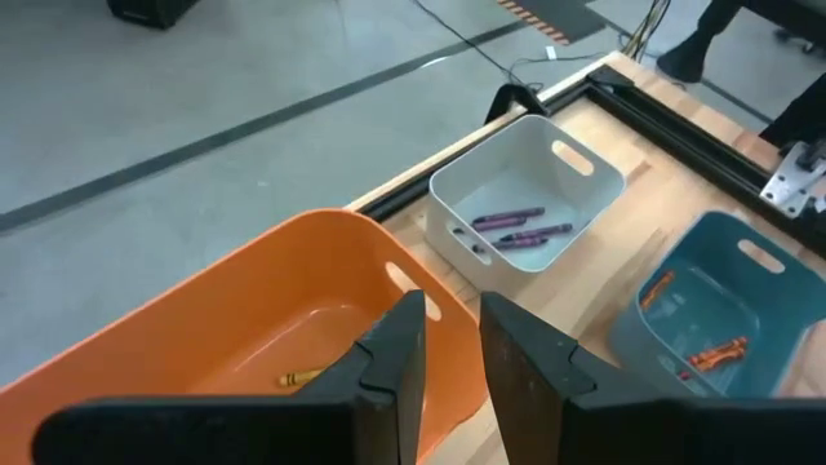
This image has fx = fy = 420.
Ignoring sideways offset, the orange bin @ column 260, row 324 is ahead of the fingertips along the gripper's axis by 0.210m.
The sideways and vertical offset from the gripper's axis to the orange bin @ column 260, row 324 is 0.144m left and 0.136m down.
